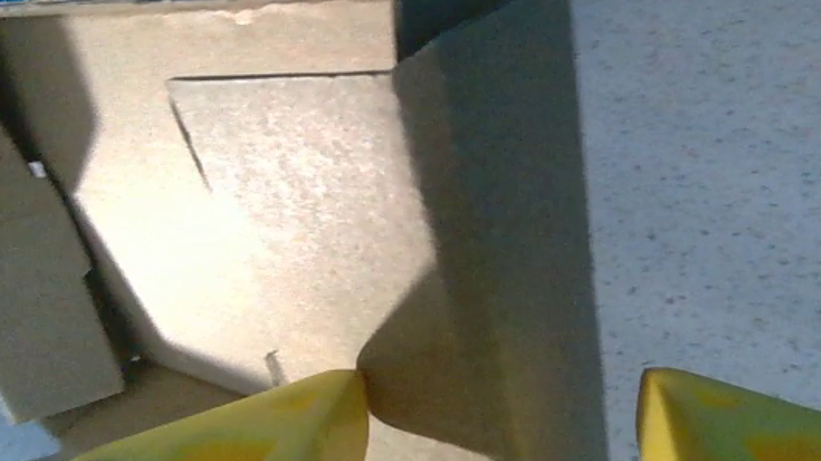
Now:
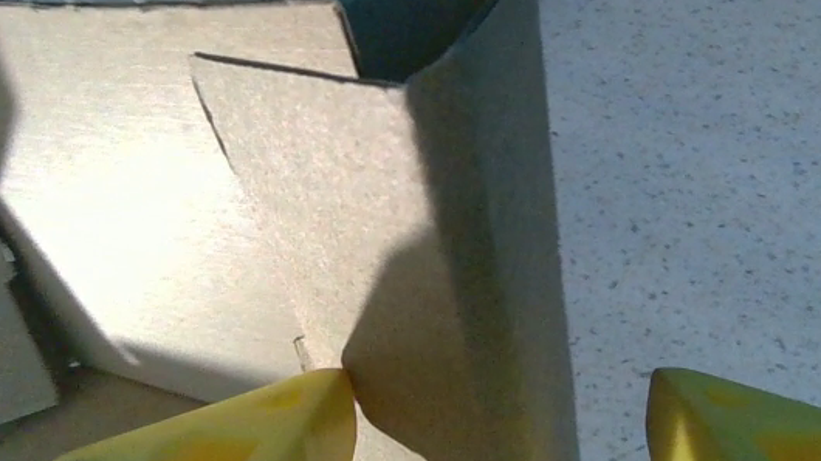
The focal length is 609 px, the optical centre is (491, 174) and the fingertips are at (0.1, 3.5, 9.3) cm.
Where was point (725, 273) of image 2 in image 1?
[739, 278]
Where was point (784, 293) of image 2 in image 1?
[796, 297]
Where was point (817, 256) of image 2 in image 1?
out of view
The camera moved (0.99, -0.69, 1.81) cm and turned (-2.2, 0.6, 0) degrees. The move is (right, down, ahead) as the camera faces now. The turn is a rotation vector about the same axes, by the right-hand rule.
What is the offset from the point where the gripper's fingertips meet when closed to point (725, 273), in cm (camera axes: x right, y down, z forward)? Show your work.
In image 1: (739, 278)
Lens distortion: small
With the camera's turn undone = (739, 278) rotated by (2.2, -0.6, 0) degrees = (730, 254)
Shift in y = 254 - 273 = -19 px
Pixels from centre = 254 - 174 = 80 px
Depth = (focal length × move down - pixels from centre × move ahead) / shift = (609 × (-0.69) - 80 × 1.81) / (-19) = (-420.21 - 144.8) / (-19) = -565.01 / (-19) = 29.7 cm
Right of the camera = (x - centre x) × depth / focal length = (725 - 491) × 29.7 / 609 = 11.4 cm
Down from the camera = (y - centre y) × depth / focal length = (273 - 174) × 29.7 / 609 = 4.8 cm
From the fingertips = (right, down, depth) - fingertips = (11.4, 4.8, 29.7) - (0.1, 3.5, 9.3) = (11.3, 1.3, 20.4) cm
Would closing now pinch that exact spot? no
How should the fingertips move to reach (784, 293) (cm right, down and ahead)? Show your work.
In image 1: (796, 297)
Lens distortion: small
With the camera's turn undone = (796, 297) rotated by (2.2, -0.6, 0) degrees = (786, 272)
Shift in y = 272 - 293 = -21 px
Pixels from centre = 272 - 174 = 98 px
Depth = (focal length × move down - pixels from centre × move ahead) / shift = (609 × (-0.69) - 98 × 1.81) / (-21) = (-420.21 - 177.38) / (-21) = -597.59 / (-21) = 28.5 cm
Right of the camera = (x - centre x) × depth / focal length = (784 - 491) × 28.5 / 609 = 13.7 cm
Down from the camera = (y - centre y) × depth / focal length = (293 - 174) × 28.5 / 609 = 5.6 cm
From the fingertips = (right, down, depth) - fingertips = (13.7, 5.6, 28.5) - (0.1, 3.5, 9.3) = (13.6, 2.1, 19.2) cm
Would closing now pinch that exact spot? no
